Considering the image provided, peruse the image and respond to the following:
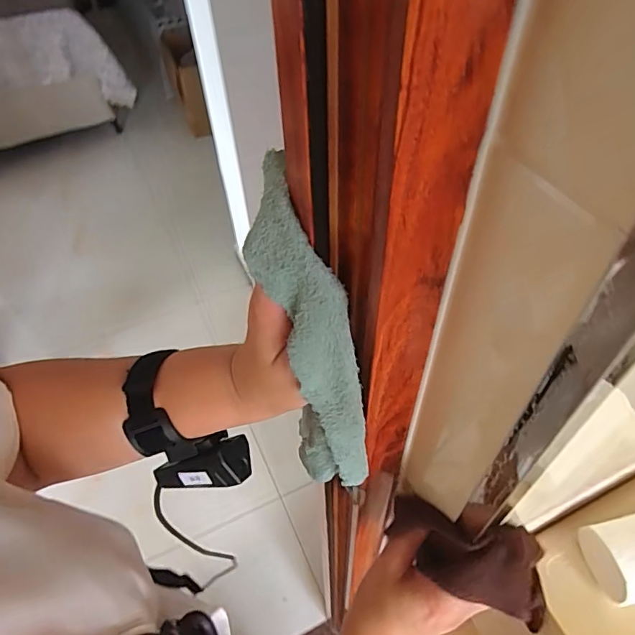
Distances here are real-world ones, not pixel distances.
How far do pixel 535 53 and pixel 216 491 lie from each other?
4.638 feet

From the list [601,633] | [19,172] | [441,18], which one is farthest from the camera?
[19,172]

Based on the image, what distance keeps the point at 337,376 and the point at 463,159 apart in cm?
13.1

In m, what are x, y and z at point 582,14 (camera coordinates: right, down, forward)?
(0.070, -0.080, 0.131)

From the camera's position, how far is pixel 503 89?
15.5 cm

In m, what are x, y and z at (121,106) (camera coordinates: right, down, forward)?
(-0.993, -1.069, 2.503)

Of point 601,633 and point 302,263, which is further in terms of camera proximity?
point 601,633

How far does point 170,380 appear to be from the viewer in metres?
0.316

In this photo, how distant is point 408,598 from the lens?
345 millimetres

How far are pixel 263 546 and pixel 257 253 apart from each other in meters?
1.291

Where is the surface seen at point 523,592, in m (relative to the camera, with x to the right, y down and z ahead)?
(0.131, 0.176, 0.315)

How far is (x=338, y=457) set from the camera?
31.4 cm

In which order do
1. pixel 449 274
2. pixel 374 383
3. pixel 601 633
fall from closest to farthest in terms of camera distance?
pixel 449 274 < pixel 374 383 < pixel 601 633

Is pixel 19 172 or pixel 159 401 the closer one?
pixel 159 401

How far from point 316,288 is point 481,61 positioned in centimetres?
11.9

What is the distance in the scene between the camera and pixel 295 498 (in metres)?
1.394

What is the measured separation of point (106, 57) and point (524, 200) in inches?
100.18

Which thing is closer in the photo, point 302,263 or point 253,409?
point 302,263

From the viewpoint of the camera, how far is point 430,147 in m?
0.167

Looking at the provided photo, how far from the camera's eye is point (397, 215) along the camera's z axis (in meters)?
0.185

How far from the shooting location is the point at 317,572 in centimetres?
130.9

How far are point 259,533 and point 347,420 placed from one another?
120.9 centimetres

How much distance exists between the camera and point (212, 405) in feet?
1.015
